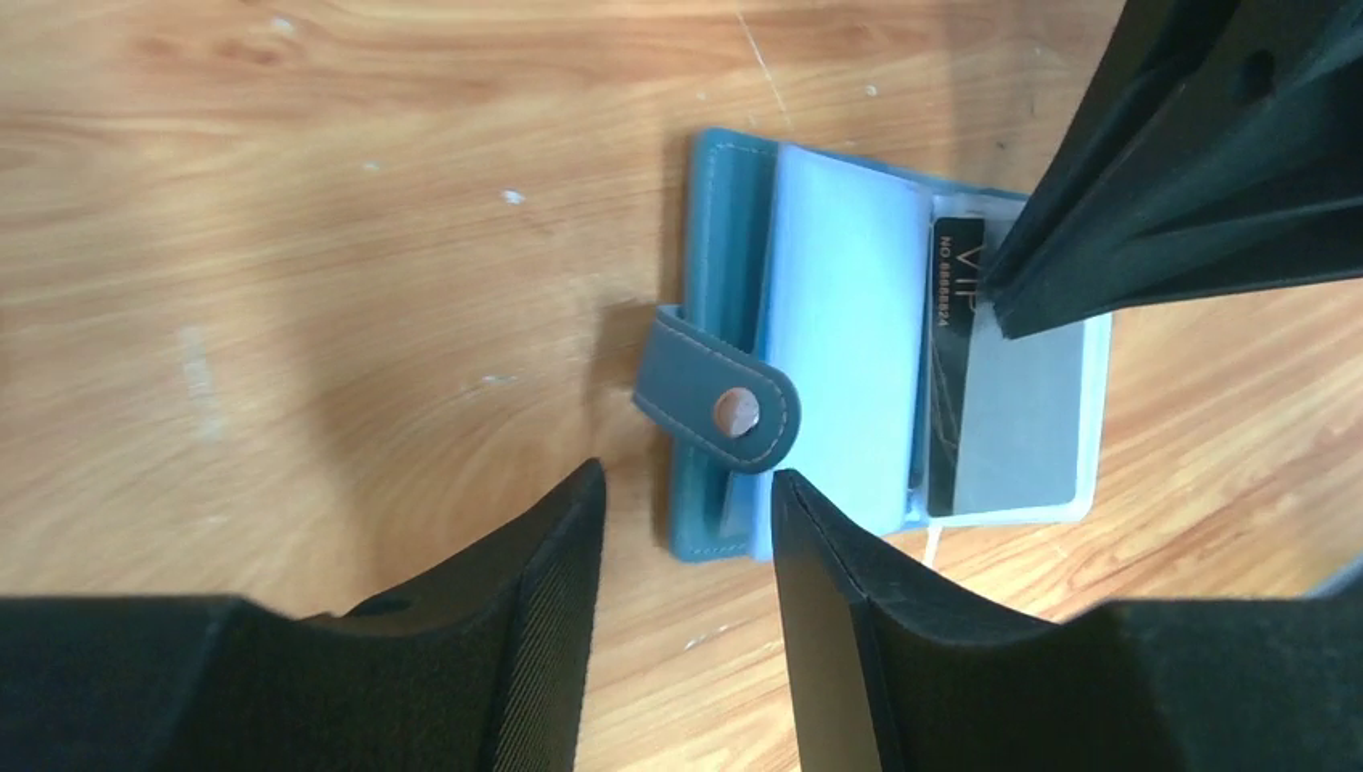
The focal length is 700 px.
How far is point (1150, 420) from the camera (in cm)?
26.3
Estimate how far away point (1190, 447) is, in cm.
27.7
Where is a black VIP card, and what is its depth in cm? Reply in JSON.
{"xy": [958, 232], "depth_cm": 19.3}
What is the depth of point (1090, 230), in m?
0.154
